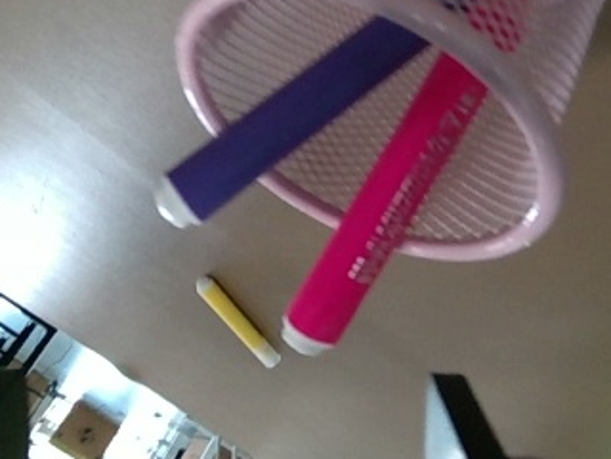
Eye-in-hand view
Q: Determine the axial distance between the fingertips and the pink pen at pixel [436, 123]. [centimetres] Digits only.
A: 1.1
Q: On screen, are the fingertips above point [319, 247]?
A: no
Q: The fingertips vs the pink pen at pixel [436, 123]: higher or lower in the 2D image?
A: lower
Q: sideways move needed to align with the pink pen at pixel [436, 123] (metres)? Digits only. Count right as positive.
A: 0.045
